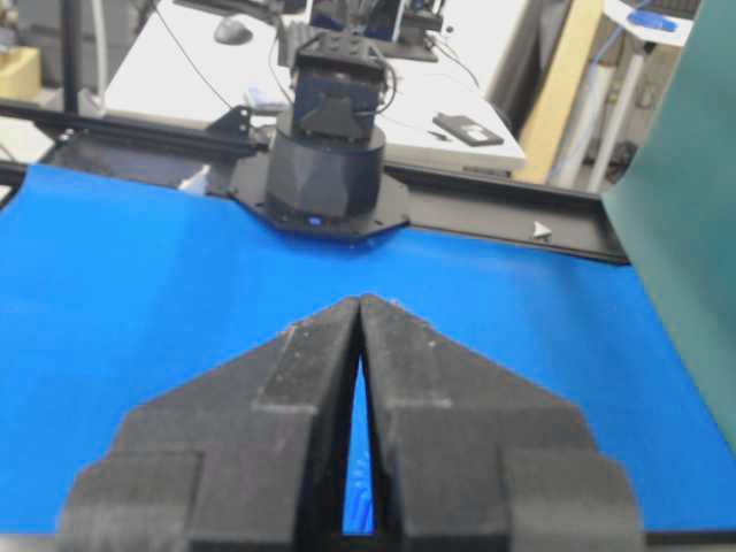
[request] Camera-to-arm bases at [328, 161] range?
[reply] About 67.2 cm.
[request] How far does pixel [188, 352] sit from the arm bases at [328, 161]?
[reply] About 22.9 cm.
[request] Between pixel [188, 352] and pixel [451, 131], what's closest to the camera?
[reply] Pixel [188, 352].
[request] How much distance separates the camera from pixel [183, 263]?
[reply] About 63.4 cm.
